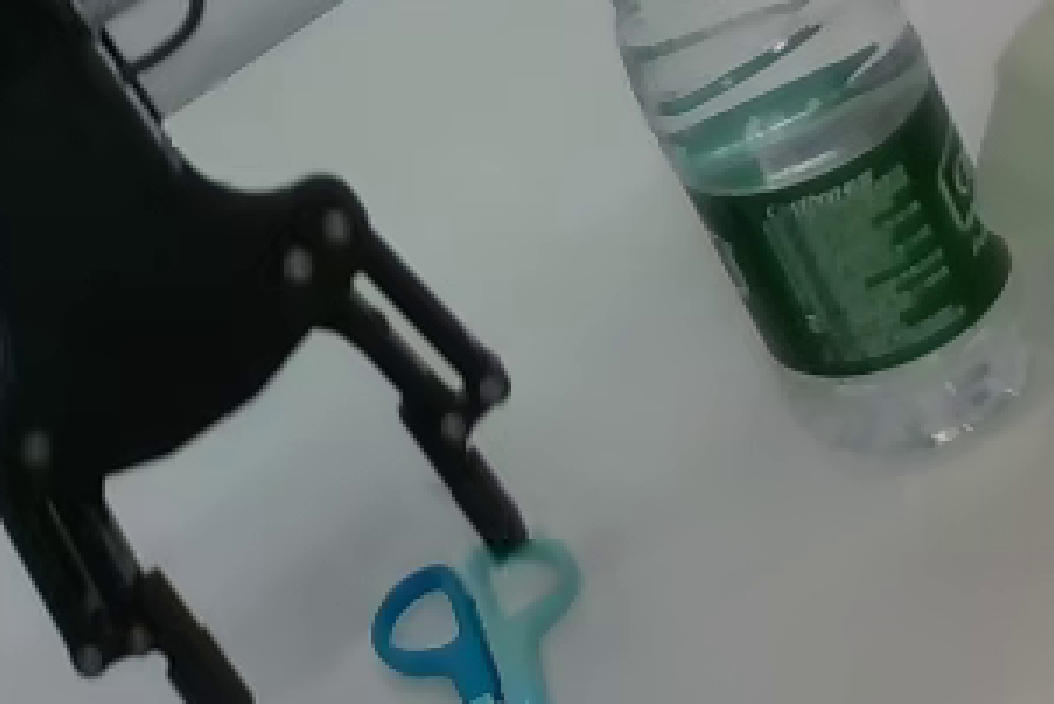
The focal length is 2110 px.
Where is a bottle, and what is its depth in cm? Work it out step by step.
Location: (775, 64)
Edge pixels: (662, 147), (910, 23)
Size in pixels = √((910 − 662)² + (147 − 23)²) = 277 px
True size ≈ 5.8 cm
Distance = focal length × true size / size in pixels = 2110 × 5.8 / 277 = 44.2 cm
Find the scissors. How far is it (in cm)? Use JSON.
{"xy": [488, 660], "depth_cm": 49.6}
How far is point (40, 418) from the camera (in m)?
0.407
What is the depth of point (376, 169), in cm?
75.2
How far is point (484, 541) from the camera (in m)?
0.510
